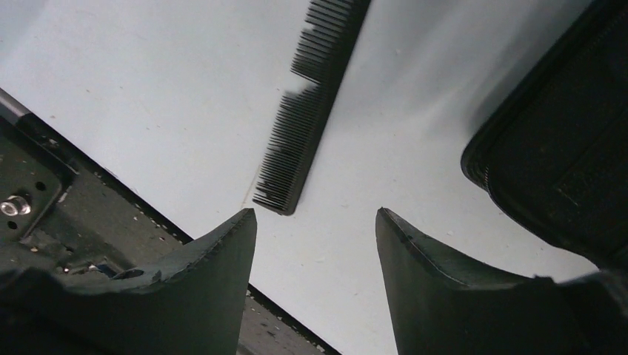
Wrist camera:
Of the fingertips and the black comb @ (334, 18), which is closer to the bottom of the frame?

The fingertips are nearer the bottom of the frame than the black comb @ (334, 18).

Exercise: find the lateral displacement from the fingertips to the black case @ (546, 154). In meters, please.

Just about 0.124 meters to the right.

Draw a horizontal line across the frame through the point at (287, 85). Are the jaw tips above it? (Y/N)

N.

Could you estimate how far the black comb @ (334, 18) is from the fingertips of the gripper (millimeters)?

It's 99 millimeters.

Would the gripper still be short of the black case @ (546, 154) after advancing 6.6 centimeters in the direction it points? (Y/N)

N

